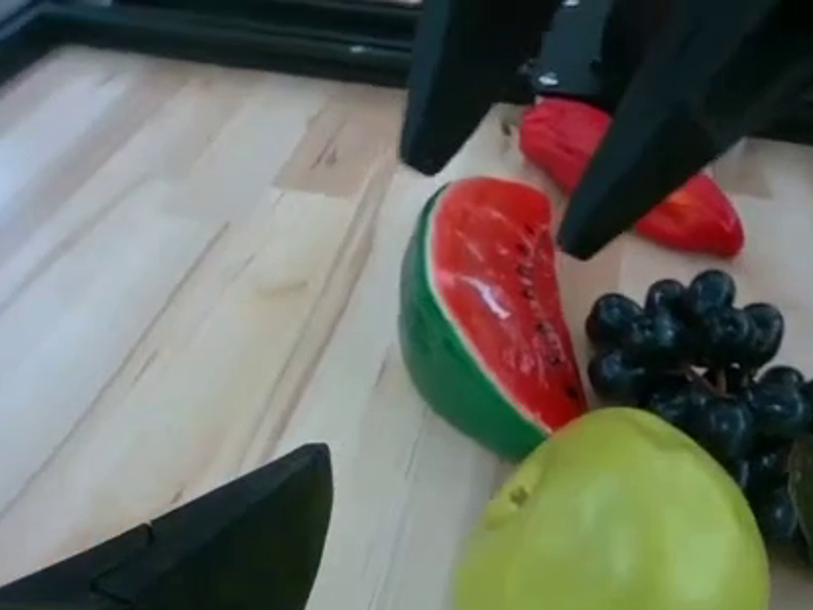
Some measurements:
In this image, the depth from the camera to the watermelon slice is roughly 223 millimeters.
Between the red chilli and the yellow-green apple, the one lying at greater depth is the red chilli.
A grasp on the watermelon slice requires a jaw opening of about 63 millimeters.
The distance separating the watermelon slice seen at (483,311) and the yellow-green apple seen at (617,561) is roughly 113 millimeters.
